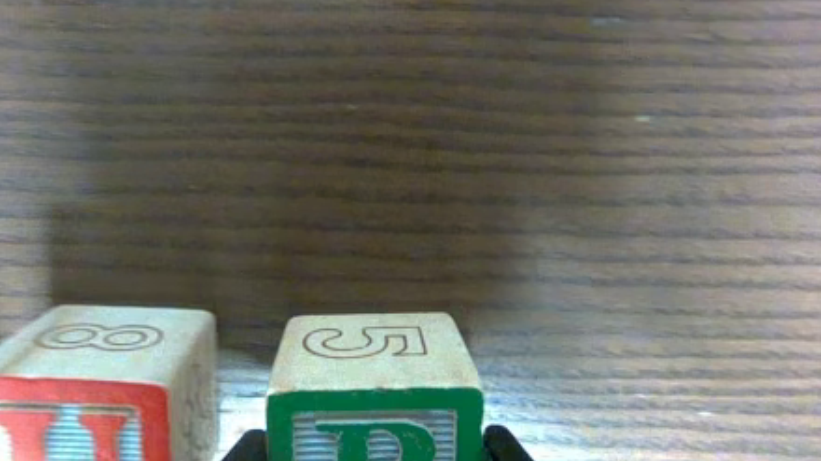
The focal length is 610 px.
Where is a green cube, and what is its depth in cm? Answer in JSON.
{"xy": [372, 396], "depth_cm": 8.3}
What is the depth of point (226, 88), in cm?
10.2
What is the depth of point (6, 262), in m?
0.108
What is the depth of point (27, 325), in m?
0.111
